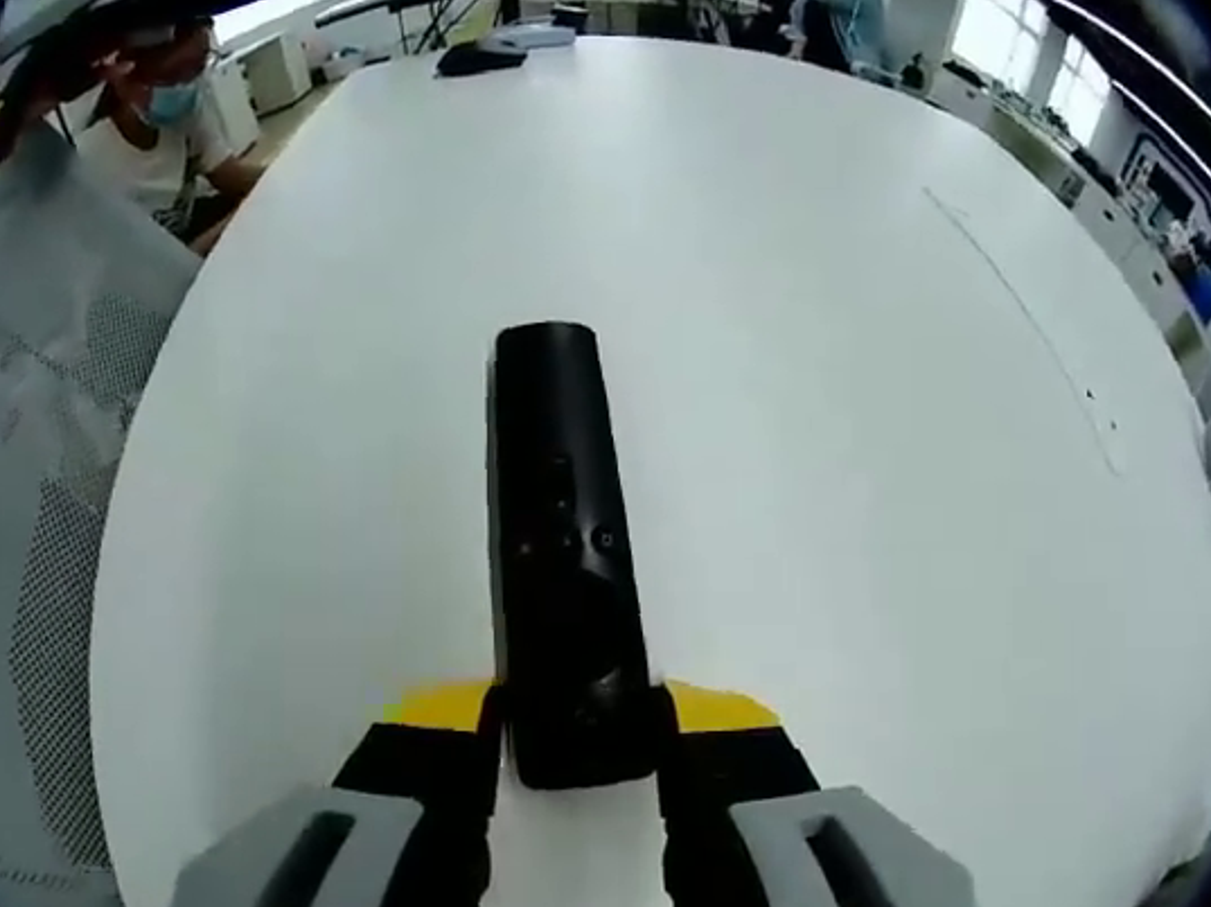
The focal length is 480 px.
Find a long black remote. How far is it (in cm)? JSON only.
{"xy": [573, 659], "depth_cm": 11.8}
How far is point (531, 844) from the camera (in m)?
0.10
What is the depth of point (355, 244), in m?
0.23
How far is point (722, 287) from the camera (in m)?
0.20
